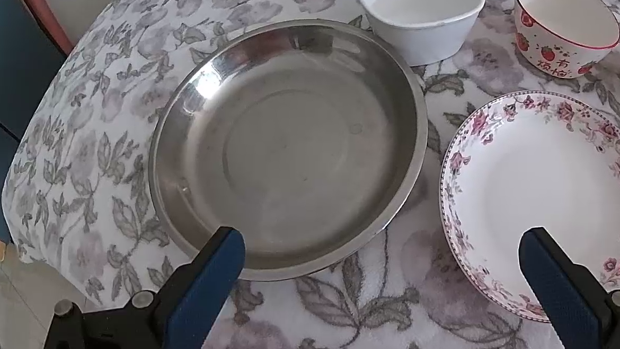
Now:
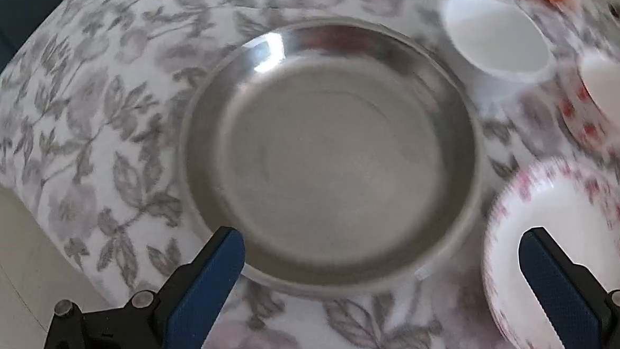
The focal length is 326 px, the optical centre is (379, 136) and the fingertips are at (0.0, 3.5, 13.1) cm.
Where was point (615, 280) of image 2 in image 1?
[619, 208]
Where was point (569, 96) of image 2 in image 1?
[518, 28]
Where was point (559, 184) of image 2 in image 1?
[524, 118]
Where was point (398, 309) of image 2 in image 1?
[369, 281]
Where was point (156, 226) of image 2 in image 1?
[151, 249]
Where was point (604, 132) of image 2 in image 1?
[566, 54]
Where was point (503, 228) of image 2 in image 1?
[466, 177]
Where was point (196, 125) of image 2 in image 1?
[163, 154]
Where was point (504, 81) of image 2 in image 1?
[440, 32]
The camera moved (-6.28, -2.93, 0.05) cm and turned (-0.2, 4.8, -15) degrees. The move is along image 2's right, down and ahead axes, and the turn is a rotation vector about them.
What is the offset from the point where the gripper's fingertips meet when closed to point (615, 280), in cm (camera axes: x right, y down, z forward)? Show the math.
Same point in image 1: (619, 208)
Lens distortion: too large to triangulate
Depth by eye ≈ 22.3 cm
Right of the camera ≈ 22.0 cm
Down from the camera ≈ 13.4 cm
From the fingertips = (right, down, depth) - fingertips = (22.0, 13.4, 22.3) - (0.0, 3.5, 13.1) = (22.0, 9.9, 9.2) cm
If I closed now, would that point be between the fingertips? no
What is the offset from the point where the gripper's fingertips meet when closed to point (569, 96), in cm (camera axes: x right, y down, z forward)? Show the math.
Same point in image 1: (518, 28)
Lens distortion: too large to triangulate
Depth by eye ≈ 29.1 cm
Right of the camera ≈ 19.4 cm
Down from the camera ≈ -4.1 cm
From the fingertips = (right, down, depth) - fingertips = (19.4, -4.1, 29.1) - (0.0, 3.5, 13.1) = (19.4, -7.6, 16.0) cm
If I closed now, would that point be between the fingertips? no
